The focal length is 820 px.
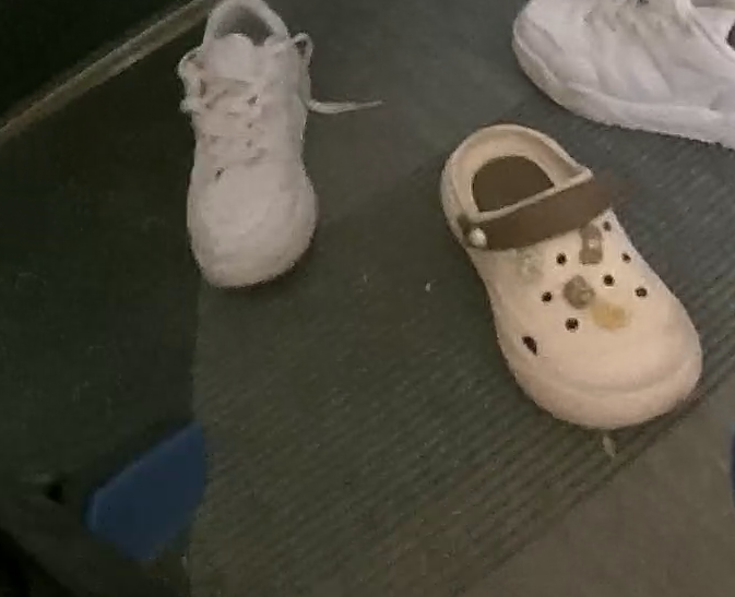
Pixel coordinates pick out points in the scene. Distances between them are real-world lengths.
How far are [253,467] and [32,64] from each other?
1.967 feet

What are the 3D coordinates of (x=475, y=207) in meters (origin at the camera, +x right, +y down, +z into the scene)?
(0.078, -0.065, 0.580)

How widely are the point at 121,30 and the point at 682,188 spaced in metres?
0.676

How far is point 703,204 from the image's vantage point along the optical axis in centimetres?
57.0

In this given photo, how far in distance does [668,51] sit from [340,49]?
0.350 metres

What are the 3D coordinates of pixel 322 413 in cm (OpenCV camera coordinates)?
(-3.2, 8.0, 56.7)

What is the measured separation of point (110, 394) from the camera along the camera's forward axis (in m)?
0.626

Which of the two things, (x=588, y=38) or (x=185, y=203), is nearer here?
(x=588, y=38)

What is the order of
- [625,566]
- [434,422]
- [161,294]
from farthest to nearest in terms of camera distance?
1. [161,294]
2. [434,422]
3. [625,566]

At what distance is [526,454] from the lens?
506 mm

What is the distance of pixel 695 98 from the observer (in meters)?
0.569

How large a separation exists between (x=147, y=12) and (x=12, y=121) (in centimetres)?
20.9

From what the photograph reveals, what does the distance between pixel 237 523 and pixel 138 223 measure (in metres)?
0.316

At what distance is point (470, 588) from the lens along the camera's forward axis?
0.468 m

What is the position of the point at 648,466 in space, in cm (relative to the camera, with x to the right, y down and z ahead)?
(17.2, 10.7, 47.8)

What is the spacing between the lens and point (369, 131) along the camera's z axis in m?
0.712

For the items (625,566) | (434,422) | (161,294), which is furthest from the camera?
(161,294)

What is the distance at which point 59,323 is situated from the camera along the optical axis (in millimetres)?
685

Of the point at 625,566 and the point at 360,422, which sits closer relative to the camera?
the point at 625,566

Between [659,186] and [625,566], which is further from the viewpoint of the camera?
[659,186]

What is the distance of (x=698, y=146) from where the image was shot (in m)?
0.603

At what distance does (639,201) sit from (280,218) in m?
0.274

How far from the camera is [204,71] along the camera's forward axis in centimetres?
65.1
